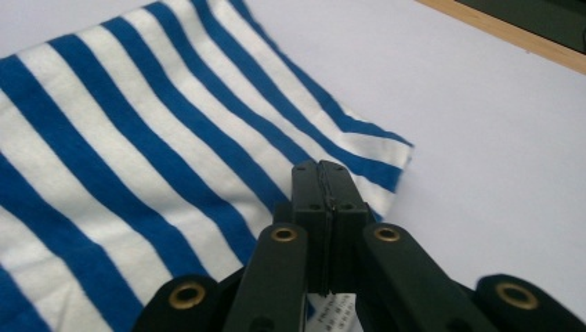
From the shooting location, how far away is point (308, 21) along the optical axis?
0.741ft

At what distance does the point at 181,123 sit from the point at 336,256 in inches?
3.89

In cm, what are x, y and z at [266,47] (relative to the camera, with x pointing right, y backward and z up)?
(-1.7, -19.6, 7.7)

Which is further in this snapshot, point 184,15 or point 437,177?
point 184,15

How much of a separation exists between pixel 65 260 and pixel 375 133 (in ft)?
0.467

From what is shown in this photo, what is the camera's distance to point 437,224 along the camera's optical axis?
0.451 feet

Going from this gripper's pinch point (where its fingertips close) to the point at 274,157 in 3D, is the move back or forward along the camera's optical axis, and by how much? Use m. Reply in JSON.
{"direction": "forward", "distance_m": 0.020}

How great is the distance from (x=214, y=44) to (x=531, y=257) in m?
0.201

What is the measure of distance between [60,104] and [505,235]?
207 mm

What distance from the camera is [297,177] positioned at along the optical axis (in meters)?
0.095

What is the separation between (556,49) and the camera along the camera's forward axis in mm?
309

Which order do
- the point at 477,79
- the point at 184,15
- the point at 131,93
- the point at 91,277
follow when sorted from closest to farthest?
the point at 91,277
the point at 131,93
the point at 184,15
the point at 477,79

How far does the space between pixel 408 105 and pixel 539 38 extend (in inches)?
10.03

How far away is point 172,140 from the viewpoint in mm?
129

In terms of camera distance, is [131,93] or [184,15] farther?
[184,15]

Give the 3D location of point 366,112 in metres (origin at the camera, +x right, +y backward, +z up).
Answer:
(0.043, -0.175, 0.031)

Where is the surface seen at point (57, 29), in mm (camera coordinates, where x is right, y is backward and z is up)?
(-139, -177, 81)

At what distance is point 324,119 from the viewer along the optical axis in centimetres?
16.6

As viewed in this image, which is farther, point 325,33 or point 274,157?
point 325,33

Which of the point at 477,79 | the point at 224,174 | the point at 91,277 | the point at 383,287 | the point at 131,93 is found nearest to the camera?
the point at 383,287

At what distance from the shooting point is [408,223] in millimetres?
134

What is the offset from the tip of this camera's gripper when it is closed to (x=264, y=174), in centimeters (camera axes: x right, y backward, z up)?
(-2.0, -1.0, 0.3)

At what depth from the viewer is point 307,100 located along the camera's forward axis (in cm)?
17.4

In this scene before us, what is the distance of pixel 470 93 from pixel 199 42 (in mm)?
181

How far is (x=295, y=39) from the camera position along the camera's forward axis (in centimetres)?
20.9

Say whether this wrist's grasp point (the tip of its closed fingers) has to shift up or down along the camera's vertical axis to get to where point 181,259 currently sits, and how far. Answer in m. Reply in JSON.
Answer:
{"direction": "down", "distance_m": 0.022}

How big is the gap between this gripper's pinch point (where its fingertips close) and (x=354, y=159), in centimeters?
4.3
